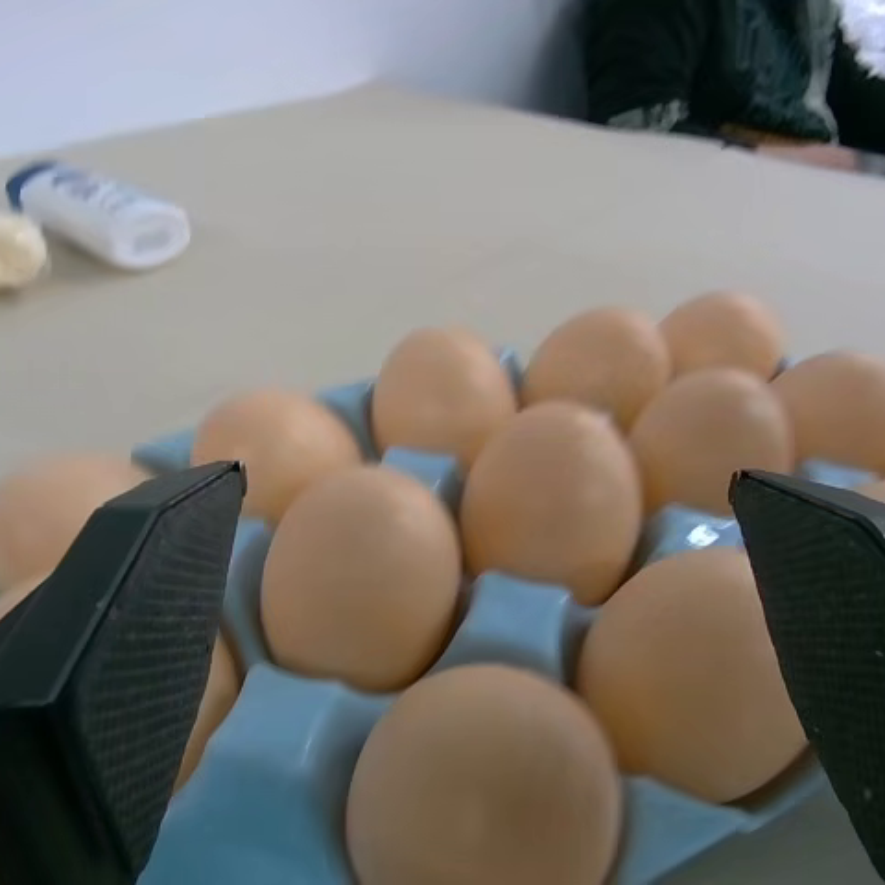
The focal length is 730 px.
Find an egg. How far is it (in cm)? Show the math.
Location: (487, 784)
Edges: (354, 775), (616, 775)
Apparent size = 616 - 354 = 262 px
Actual size ≈ 4.0 cm
Depth = focal length * actual size / apparent size = 730 * 4.0 / 262 = 11.1 cm
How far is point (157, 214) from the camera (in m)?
0.36
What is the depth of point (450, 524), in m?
0.14
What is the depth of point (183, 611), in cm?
7.8
